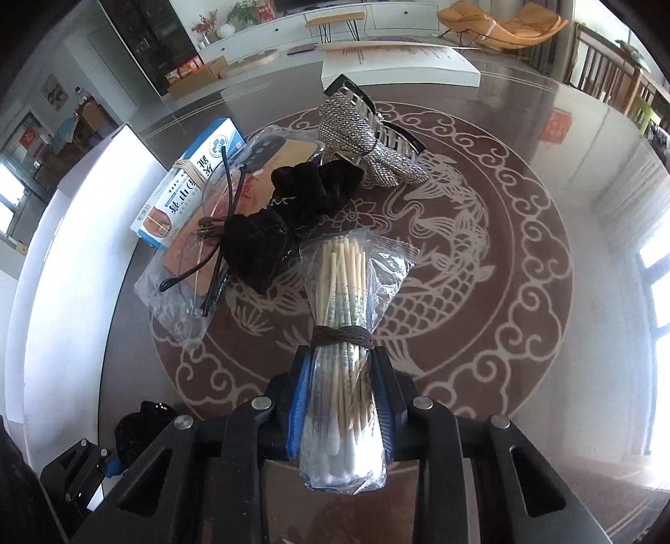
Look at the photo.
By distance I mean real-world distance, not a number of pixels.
[request] Estimate the distance that separates pixel 136,407 and pixel 445,337.
[reply] approx 25.8 cm
[request] Tell me whether pixel 274,69 is closer to the camera than pixel 266,147. Reply YES or NO.
[reply] NO
[request] the depth at pixel 174,269?
[reply] The depth is 18.7 cm.
